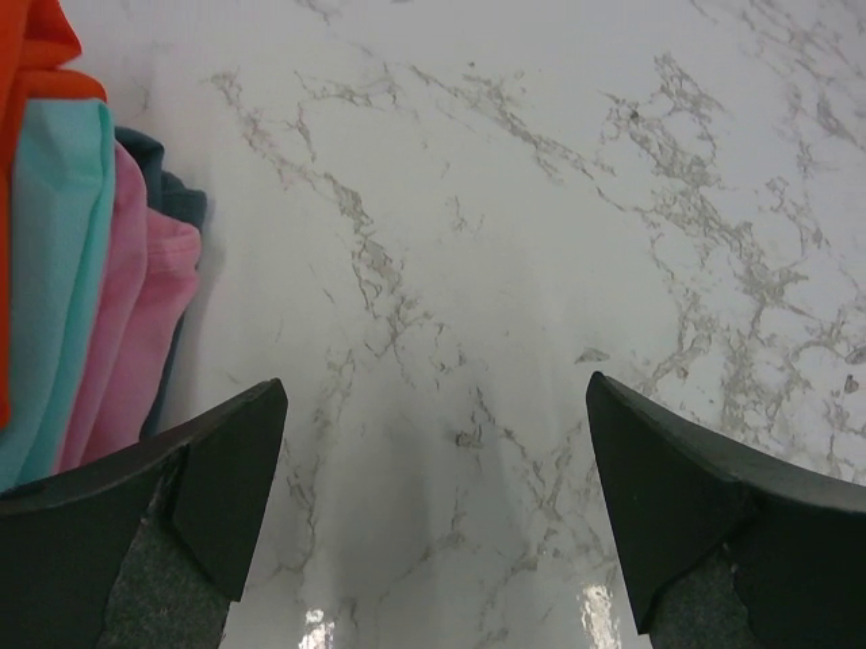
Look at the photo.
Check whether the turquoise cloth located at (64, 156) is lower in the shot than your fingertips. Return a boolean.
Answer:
False.
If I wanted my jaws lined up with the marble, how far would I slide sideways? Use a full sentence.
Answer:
The off-center distance of the marble from the gripper centerline is 0.9 inches to the right.
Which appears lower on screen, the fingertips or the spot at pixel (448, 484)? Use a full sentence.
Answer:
The spot at pixel (448, 484) is lower in the photo.
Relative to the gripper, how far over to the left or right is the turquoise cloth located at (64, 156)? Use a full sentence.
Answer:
Measured sideways from the fingers, the position of the turquoise cloth is 4.1 inches to the left.
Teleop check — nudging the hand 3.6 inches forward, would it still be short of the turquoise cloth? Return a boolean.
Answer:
false
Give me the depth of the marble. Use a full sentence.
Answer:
Along the camera's viewing axis, the marble is 9.6 inches out.
